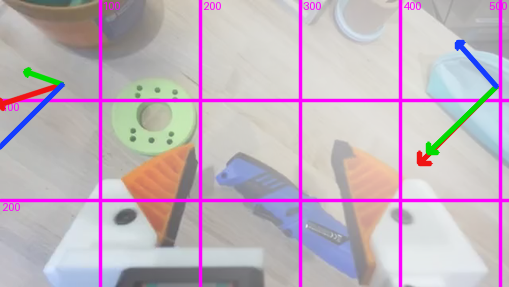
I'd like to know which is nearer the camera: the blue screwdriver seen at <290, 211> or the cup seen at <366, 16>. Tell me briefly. The closer one is the blue screwdriver.
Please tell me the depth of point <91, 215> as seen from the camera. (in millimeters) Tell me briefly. 119mm from the camera.
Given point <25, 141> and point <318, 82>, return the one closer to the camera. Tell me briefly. Point <25, 141> is nearer.
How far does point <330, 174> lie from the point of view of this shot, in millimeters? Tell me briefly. The camera is 372mm from point <330, 174>.
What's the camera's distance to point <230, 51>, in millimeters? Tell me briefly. The depth is 374mm.
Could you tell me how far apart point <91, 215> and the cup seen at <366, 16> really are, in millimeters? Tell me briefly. My estimate is 382mm.
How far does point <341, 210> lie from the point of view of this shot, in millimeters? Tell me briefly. Maybe 366mm.
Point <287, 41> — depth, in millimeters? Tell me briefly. Close to 394mm.
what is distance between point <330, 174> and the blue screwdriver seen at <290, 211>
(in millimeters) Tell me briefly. Estimated: 116mm.
